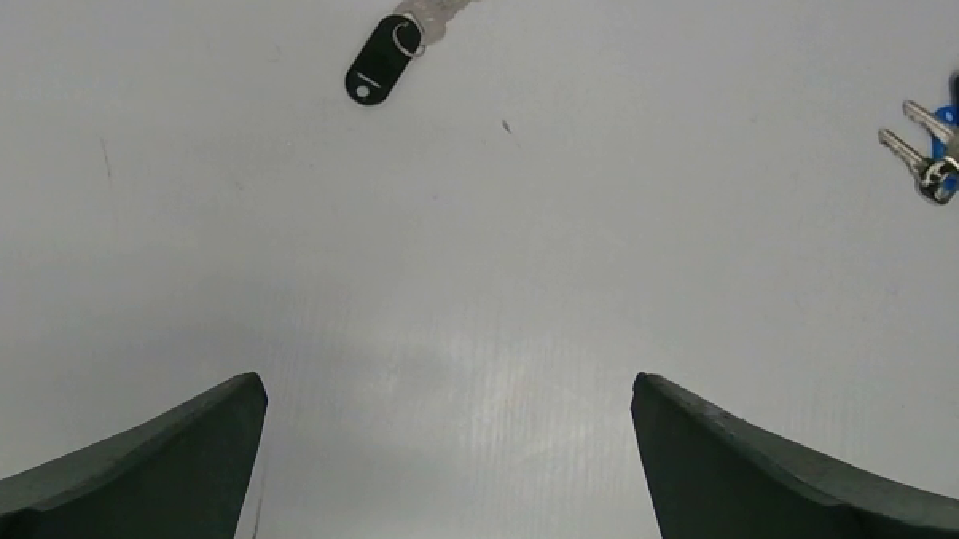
What lateral offset separates the key @ (x=426, y=10) from the gripper's fingertips, in inches? Use a full sentence.
=> To be in line with the key @ (x=426, y=10), the fingertips should slide 0.5 inches to the left.
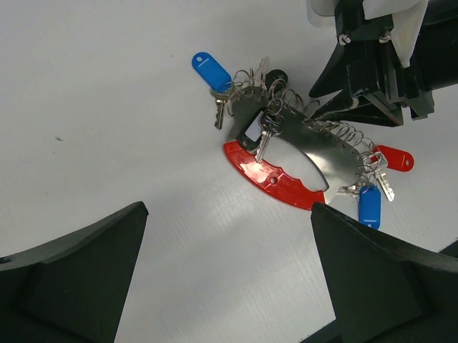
What lateral offset separates the blue tag @ (x=205, y=64) from the gripper's fingertips, in inches? Use a full sentence.
=> To be in line with the blue tag @ (x=205, y=64), the fingertips should slide 0.6 inches to the left.
